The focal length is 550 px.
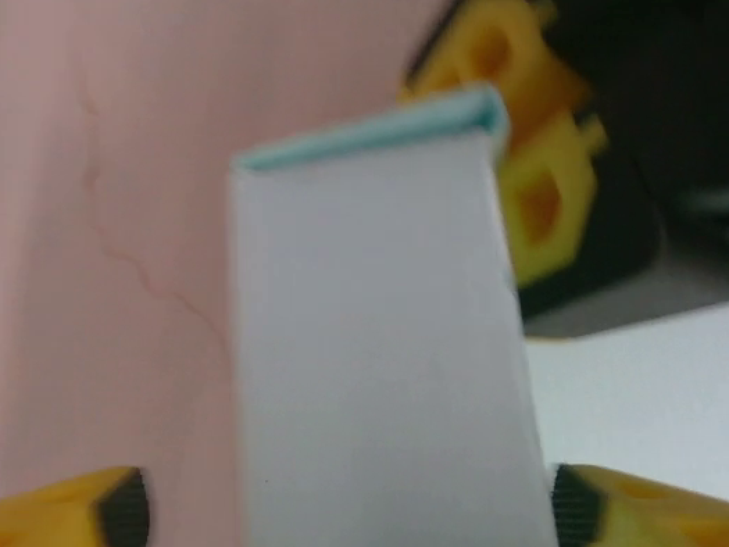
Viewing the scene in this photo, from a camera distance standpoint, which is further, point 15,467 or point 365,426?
point 15,467

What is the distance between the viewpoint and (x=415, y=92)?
113 mm

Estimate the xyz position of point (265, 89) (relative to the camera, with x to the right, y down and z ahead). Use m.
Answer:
(-0.034, -0.064, 0.189)

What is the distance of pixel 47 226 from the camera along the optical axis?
18.4 cm

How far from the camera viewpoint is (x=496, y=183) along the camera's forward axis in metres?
0.081

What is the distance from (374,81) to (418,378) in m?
0.143

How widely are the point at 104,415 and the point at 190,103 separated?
11.2 cm

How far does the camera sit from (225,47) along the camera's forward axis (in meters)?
0.189

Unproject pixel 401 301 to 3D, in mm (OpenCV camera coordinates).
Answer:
(5, 4, 75)

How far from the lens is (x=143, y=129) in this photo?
0.187 meters

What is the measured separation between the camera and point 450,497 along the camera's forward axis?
0.069 metres

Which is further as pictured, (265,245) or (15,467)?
(15,467)

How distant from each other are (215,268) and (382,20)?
0.104m

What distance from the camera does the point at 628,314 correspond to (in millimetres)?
90

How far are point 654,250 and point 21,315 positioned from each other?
7.58 inches

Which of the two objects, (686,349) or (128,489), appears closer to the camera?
(128,489)

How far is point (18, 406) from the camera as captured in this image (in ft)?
0.594

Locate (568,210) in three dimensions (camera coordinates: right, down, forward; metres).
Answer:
(0.029, -0.009, 0.078)

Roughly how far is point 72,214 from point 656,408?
0.698 feet

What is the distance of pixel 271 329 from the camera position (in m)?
0.076

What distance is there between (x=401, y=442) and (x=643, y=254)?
3.9 cm
